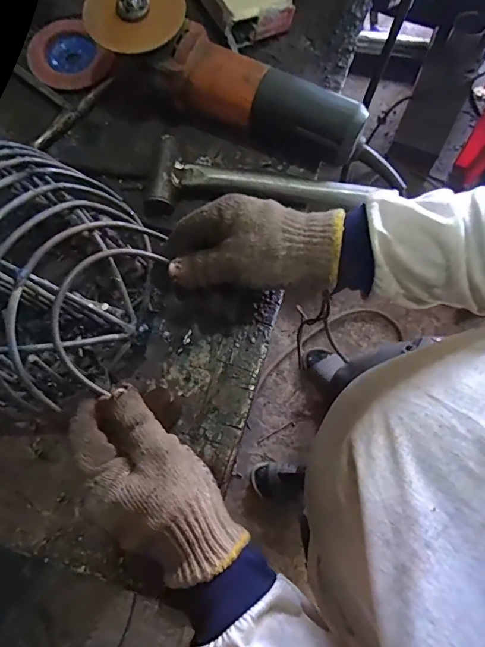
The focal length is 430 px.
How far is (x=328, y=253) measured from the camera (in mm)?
315

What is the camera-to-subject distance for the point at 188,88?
0.422 meters

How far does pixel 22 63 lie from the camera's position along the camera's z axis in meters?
0.475

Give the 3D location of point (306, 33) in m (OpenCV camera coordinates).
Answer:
(0.074, -0.334, 0.491)

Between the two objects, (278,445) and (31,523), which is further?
(278,445)

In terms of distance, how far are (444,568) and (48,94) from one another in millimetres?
545

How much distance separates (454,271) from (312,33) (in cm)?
35.4

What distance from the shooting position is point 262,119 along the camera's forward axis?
421 mm

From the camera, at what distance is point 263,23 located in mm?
460

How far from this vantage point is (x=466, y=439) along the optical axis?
23.8cm

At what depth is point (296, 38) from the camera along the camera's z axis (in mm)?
493

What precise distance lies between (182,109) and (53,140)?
0.144 m

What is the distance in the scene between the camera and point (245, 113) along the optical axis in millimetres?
422

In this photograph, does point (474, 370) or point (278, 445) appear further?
point (278, 445)

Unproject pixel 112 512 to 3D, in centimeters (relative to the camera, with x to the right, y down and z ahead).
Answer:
(-8.3, 12.1, 27.3)

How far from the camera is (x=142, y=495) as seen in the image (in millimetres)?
273

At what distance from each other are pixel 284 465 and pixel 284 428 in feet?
0.369

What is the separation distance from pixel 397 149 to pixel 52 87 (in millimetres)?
1197

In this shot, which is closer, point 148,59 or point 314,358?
point 148,59

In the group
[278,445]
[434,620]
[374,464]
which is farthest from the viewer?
[278,445]

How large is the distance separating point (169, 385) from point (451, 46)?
136.0 centimetres

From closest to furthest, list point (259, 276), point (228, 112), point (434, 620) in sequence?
point (434, 620) < point (259, 276) < point (228, 112)

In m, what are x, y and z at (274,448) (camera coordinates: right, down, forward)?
(0.093, 0.358, 1.227)
